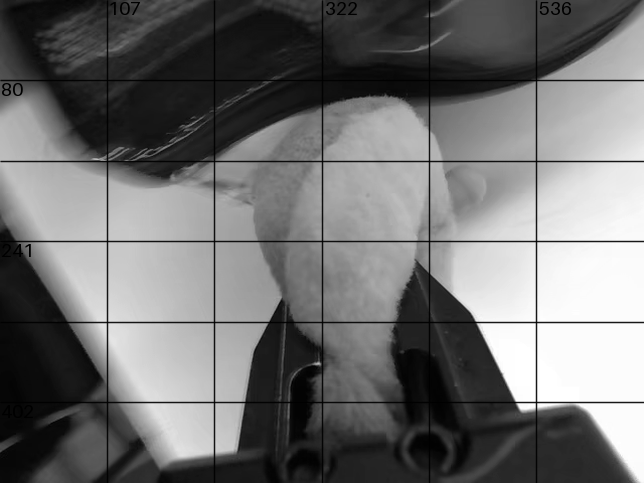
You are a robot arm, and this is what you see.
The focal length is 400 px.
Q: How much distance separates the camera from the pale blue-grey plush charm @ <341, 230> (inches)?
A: 2.5 inches
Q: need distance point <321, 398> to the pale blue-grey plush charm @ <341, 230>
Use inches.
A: 1.0 inches
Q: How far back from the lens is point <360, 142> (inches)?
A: 2.7 inches
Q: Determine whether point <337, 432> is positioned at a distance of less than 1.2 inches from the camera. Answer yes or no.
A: No
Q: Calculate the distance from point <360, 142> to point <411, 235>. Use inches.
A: 0.7 inches
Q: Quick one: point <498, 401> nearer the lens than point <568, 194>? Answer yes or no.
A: Yes
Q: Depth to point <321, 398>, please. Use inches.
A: 2.4 inches
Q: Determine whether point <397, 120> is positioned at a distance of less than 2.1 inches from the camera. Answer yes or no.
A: No
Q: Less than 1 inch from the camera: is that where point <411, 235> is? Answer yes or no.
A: No
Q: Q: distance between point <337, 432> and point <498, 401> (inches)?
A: 0.9 inches
